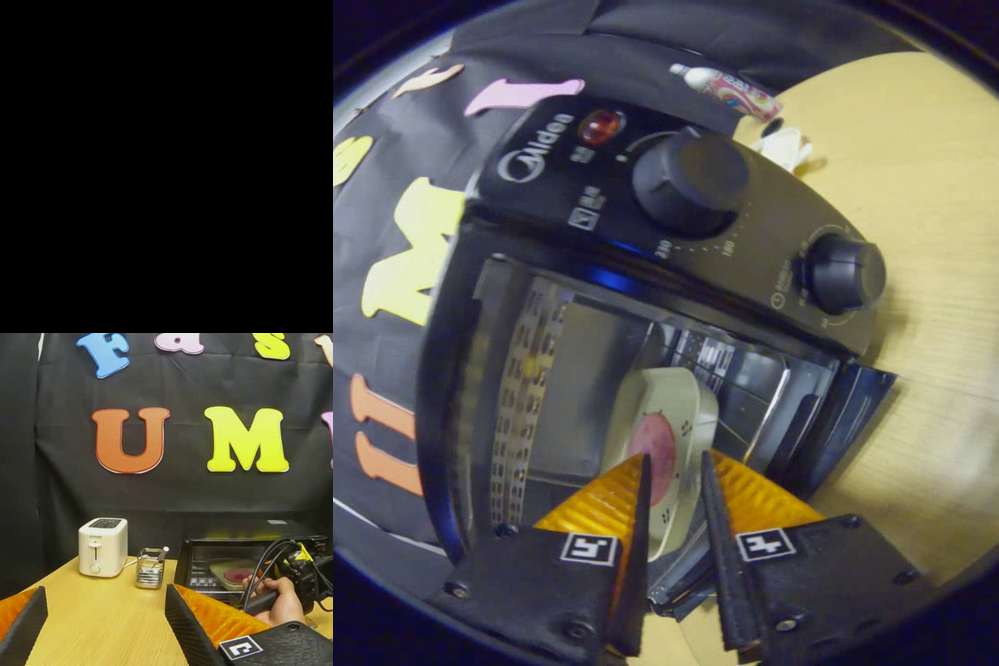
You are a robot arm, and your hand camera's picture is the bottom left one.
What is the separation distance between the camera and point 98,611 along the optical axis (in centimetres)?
43.6

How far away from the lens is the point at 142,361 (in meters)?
0.891

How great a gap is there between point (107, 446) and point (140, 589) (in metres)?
0.621

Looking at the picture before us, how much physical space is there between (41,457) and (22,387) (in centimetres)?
36.0

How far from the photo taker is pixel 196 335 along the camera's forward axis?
883mm

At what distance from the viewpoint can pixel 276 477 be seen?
0.885 meters

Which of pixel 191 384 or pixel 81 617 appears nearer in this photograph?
pixel 81 617

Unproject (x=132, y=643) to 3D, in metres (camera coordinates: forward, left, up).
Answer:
(0.343, 0.042, -0.282)

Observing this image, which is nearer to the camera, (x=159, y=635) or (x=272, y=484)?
(x=159, y=635)

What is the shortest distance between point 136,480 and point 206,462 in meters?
0.275

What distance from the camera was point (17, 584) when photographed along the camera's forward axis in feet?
2.499

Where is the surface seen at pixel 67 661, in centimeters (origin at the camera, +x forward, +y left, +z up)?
(27.4, 13.1, -29.4)

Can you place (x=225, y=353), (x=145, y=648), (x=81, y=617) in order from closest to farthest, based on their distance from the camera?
(x=145, y=648) < (x=81, y=617) < (x=225, y=353)

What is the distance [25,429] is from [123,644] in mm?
901

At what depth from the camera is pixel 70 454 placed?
89.3 cm

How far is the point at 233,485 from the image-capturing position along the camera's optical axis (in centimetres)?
89.2

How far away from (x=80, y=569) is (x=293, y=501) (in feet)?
2.709

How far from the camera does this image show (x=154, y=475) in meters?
0.897

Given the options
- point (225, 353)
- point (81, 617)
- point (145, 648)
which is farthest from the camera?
point (225, 353)

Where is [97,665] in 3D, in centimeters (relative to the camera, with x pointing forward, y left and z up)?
(27.7, 8.4, -29.2)

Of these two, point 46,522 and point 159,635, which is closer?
point 159,635

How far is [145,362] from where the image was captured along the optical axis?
2.925 ft

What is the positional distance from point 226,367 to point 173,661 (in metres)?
1.131
